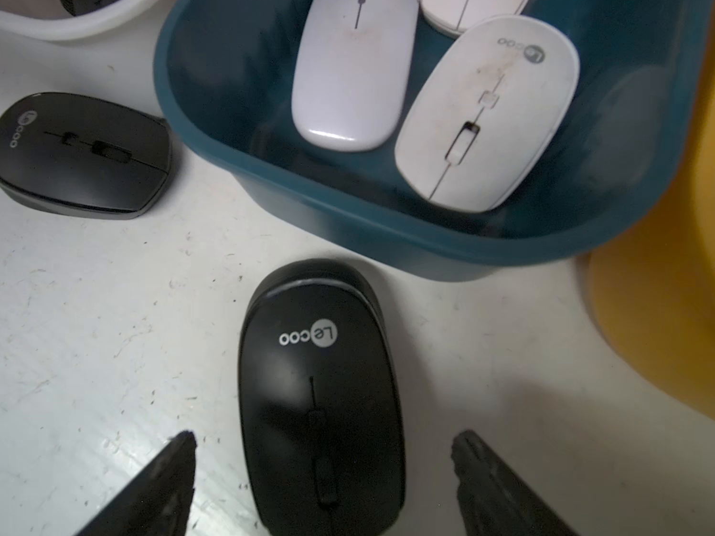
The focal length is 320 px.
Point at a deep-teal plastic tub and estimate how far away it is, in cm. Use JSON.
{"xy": [635, 26], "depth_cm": 12.1}
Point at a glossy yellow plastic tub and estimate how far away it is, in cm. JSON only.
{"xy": [683, 319], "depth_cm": 8.6}
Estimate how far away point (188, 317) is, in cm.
15.3
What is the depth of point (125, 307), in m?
0.16
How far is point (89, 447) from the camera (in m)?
0.14
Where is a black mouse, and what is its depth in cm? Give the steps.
Location: (320, 416)
Edges: (241, 416), (397, 397)
Apparent size = sqrt((397 - 241)^2 + (416 - 397)^2) = 157 px
Physical size: about 5.6 cm
Distance = focal length * physical size / apparent size = 320 * 5.6 / 157 = 11.4 cm
